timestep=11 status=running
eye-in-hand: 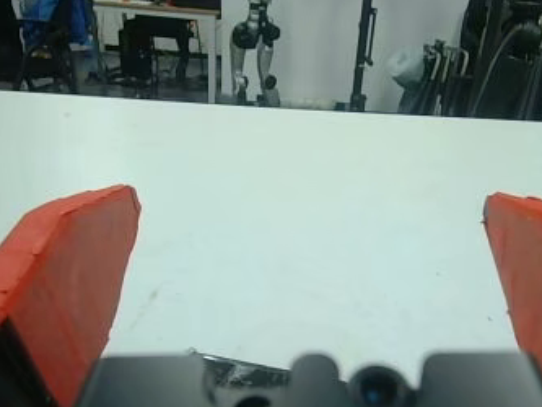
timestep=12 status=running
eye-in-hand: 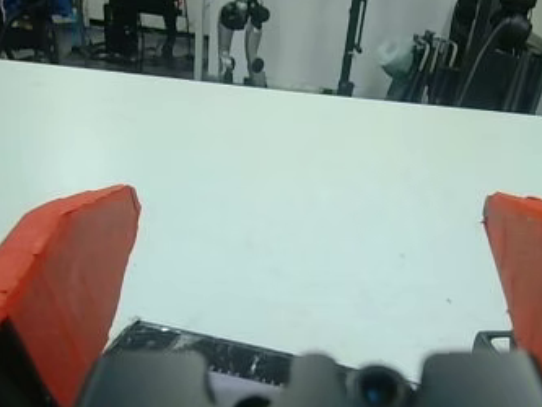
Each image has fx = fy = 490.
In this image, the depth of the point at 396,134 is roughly 509 millimetres.
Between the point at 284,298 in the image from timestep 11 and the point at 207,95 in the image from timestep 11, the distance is 3022 millimetres.
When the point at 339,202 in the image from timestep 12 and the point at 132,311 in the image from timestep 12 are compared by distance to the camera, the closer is the point at 132,311 in the image from timestep 12.
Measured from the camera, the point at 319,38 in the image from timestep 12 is 2713 millimetres away.
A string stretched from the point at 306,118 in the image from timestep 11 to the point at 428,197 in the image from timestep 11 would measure 262 millimetres.
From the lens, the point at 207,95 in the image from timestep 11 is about 3151 millimetres away.
